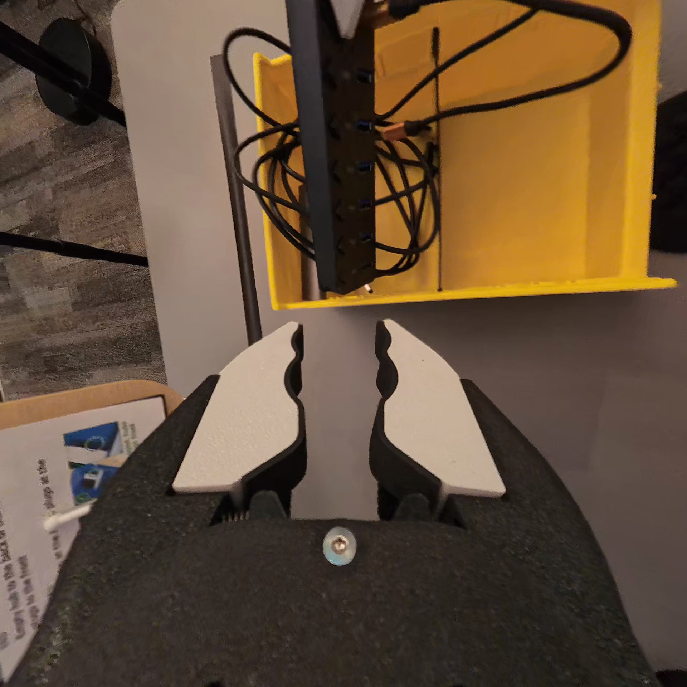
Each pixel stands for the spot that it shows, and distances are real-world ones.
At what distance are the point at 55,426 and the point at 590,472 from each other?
0.463 metres

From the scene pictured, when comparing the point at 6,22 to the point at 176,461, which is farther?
the point at 6,22

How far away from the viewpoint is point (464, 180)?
291 millimetres

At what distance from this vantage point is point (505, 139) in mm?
277

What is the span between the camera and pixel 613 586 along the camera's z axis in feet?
0.160

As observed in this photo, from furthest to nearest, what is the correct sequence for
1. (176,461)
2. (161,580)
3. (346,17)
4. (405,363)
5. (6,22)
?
(6,22), (346,17), (405,363), (176,461), (161,580)

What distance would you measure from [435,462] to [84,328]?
2027 mm

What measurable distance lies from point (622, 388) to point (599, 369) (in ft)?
0.084

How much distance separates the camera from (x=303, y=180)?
25.0 centimetres

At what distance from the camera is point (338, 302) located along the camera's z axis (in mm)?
241

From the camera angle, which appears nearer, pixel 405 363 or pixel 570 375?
pixel 405 363

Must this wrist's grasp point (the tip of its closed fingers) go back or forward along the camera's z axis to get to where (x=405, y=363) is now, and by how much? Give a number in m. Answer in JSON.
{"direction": "back", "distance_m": 0.044}

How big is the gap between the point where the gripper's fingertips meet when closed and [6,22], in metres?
2.638

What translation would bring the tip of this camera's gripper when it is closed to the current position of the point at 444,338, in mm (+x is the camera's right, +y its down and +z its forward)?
(112, 3, 172)

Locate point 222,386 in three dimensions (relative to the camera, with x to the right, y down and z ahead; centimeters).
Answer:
(-3.7, 1.3, 8.8)

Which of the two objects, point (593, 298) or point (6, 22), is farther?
point (6, 22)

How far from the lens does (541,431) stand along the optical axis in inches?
11.67

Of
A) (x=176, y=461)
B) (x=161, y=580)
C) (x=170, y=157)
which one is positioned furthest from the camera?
(x=170, y=157)

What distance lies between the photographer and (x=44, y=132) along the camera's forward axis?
4.737 feet

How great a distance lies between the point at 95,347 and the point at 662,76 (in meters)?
2.048

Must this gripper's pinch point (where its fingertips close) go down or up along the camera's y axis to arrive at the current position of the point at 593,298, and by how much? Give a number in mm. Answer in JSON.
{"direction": "up", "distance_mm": 34}

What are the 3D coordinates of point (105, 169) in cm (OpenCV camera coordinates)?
(-112.1, -81.6, 135.5)

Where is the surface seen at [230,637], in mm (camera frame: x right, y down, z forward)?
(-15, 41, 40)

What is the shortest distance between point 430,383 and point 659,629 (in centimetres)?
43.5

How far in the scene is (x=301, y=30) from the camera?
0.140 m

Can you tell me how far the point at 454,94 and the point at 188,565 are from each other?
0.380 m

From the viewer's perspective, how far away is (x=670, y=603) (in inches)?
10.95
